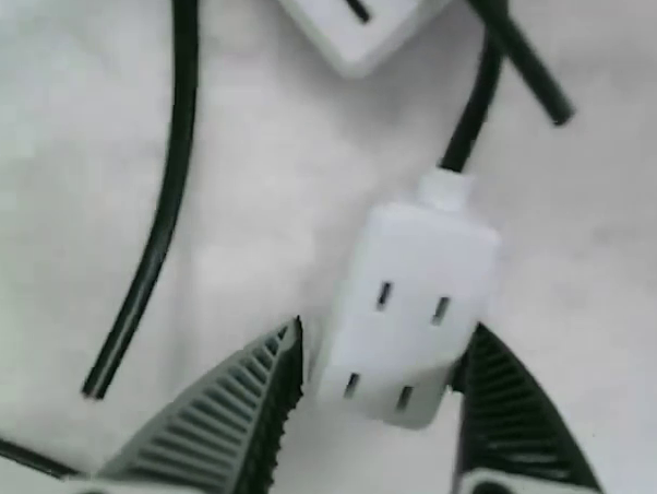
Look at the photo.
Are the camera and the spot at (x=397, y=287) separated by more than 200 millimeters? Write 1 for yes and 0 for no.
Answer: 0
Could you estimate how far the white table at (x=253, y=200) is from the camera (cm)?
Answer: 11.5 centimeters
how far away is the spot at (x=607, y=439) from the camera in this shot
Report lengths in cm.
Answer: 13.3 centimeters
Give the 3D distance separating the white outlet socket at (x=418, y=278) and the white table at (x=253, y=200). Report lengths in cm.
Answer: 4.3 centimeters
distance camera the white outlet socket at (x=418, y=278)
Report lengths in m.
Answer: 0.100 meters
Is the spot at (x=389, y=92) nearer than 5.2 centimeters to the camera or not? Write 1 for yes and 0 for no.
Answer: 0
